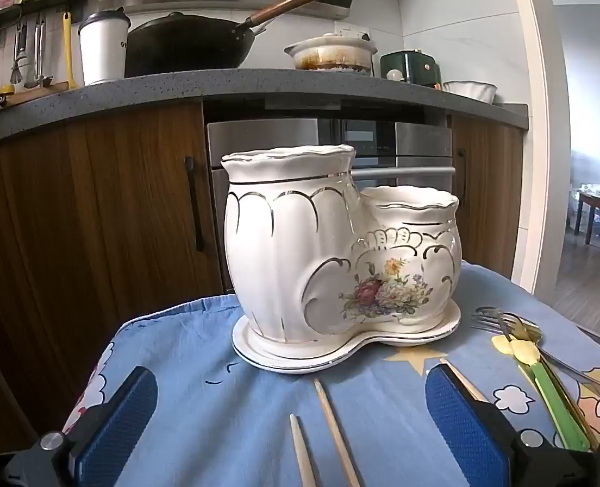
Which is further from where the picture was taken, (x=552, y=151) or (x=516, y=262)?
(x=516, y=262)

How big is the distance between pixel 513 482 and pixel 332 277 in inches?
5.84

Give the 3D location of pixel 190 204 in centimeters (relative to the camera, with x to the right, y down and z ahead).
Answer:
(-17.2, -6.4, 50.9)

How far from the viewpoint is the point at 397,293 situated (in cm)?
21.5

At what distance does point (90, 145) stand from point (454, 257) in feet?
1.603

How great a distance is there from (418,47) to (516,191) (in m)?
0.766

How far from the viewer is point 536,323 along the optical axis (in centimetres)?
25.4

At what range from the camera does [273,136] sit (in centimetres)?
55.2

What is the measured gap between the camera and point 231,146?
0.522 m

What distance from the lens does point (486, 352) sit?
22.9 cm

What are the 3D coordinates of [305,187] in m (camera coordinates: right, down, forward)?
(0.003, -0.031, 0.181)

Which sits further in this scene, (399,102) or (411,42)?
(411,42)

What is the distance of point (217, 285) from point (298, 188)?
1.374ft

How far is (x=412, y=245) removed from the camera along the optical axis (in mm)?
207

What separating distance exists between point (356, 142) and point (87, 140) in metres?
0.478

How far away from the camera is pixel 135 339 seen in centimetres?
25.5

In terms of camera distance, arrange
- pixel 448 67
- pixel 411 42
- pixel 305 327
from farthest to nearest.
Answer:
pixel 411 42, pixel 448 67, pixel 305 327

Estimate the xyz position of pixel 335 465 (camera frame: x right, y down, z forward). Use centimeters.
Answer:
(1.9, 11.5, 14.6)

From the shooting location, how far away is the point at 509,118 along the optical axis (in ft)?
2.746

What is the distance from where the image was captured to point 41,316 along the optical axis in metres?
0.421

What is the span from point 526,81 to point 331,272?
115.6cm

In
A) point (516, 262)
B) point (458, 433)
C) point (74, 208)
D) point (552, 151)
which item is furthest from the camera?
point (516, 262)

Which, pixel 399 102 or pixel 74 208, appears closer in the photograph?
pixel 74 208
